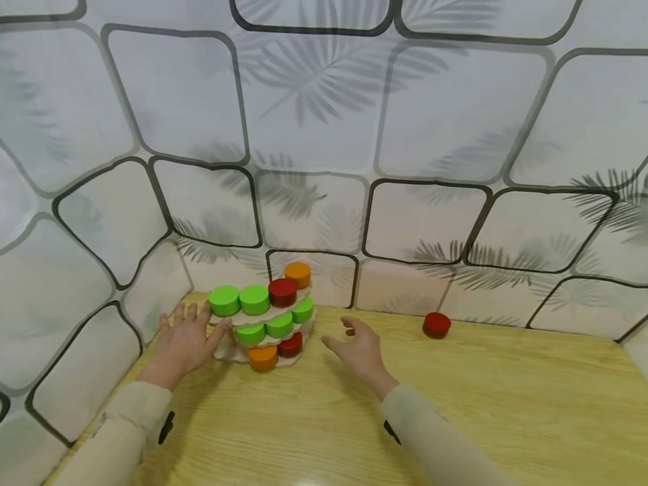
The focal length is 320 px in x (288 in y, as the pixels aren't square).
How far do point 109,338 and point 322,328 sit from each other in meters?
0.387

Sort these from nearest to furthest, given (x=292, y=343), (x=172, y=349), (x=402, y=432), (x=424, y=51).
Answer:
(x=424, y=51) → (x=402, y=432) → (x=172, y=349) → (x=292, y=343)

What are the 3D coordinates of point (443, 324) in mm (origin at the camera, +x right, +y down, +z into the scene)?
(253, 192, 683)

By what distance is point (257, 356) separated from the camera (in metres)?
0.585

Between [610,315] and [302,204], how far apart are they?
0.682 meters

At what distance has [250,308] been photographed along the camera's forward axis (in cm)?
58.8

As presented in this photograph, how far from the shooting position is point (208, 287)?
2.492 feet

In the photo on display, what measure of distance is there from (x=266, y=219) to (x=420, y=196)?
0.276 metres

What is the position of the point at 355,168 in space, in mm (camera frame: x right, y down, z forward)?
(49, -130, 506)

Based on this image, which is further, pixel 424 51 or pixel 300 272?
pixel 300 272

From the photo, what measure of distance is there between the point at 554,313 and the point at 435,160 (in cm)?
49.0

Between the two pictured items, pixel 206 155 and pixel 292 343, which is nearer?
pixel 206 155

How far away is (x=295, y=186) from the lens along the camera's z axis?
1.793ft

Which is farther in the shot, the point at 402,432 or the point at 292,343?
the point at 292,343

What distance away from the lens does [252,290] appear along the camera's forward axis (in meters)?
0.595

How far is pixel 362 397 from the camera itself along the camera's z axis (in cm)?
58.0

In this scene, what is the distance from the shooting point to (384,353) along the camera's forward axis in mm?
648

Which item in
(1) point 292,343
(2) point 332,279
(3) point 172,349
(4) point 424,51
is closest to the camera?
(4) point 424,51

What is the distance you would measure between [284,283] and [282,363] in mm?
176

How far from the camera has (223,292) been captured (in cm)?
58.8

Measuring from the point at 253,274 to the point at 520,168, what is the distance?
536 mm

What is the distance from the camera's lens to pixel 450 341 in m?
0.681

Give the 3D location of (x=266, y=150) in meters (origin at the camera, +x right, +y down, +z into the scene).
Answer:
(-0.090, -0.160, 0.505)
